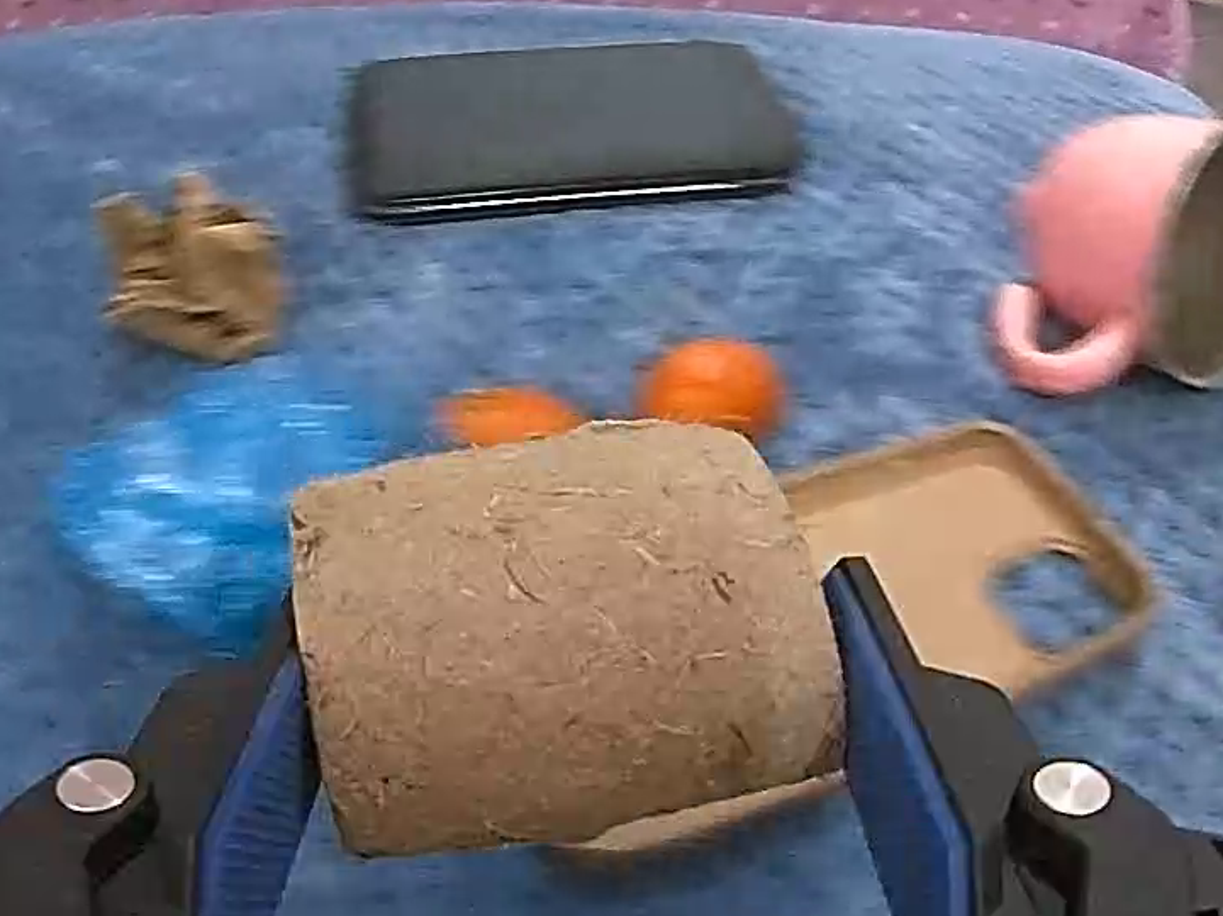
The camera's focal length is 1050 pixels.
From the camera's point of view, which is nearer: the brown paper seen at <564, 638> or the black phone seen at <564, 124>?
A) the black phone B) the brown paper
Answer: B)
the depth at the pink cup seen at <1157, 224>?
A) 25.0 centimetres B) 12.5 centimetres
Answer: A)
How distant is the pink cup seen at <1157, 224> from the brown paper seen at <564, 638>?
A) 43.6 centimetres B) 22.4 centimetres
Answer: B)
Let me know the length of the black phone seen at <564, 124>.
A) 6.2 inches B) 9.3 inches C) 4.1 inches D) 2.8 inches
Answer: A)
